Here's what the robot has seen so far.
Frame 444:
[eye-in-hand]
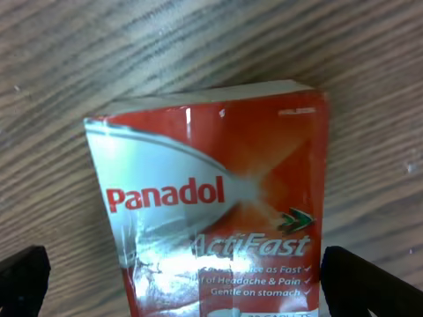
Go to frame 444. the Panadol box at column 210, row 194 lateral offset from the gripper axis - right 0.9 cm
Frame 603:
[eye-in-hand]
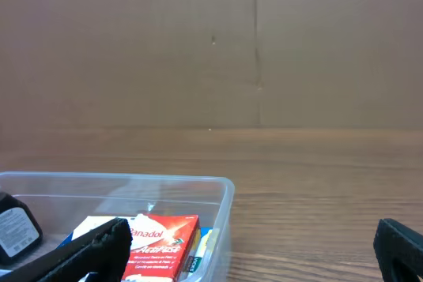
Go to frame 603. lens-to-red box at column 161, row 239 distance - 24.6 cm
